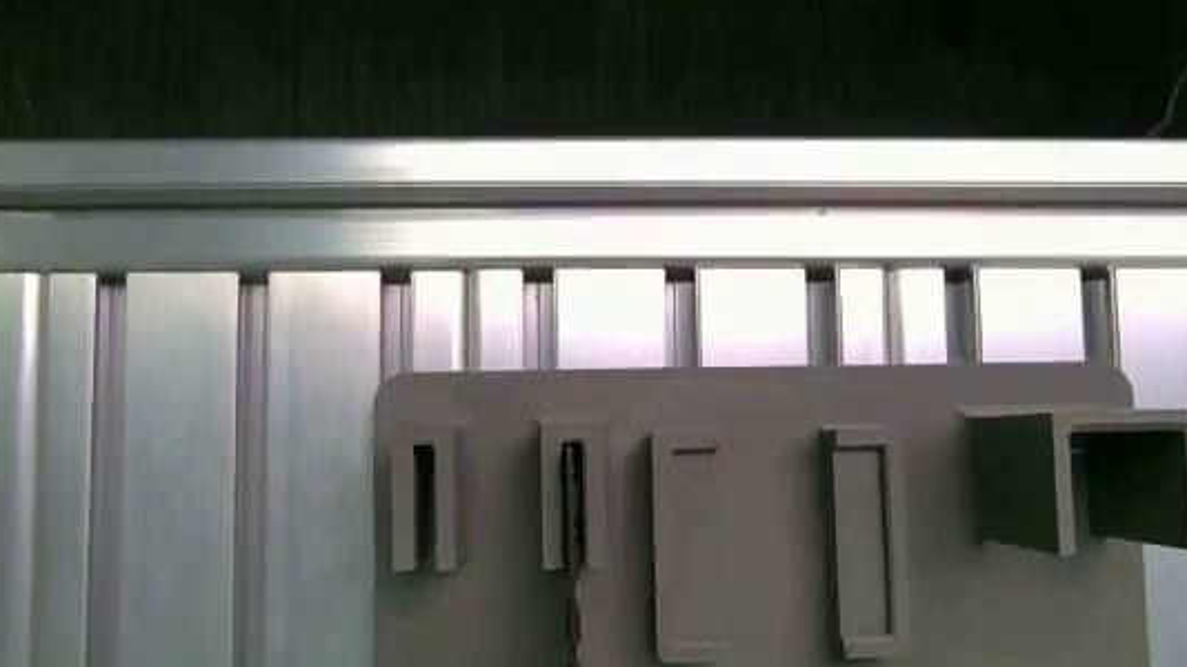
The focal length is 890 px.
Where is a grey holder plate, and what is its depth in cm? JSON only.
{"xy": [883, 621], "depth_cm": 22.5}
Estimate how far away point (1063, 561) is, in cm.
23.6
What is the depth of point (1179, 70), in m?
1.08
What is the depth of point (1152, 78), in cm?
108.2
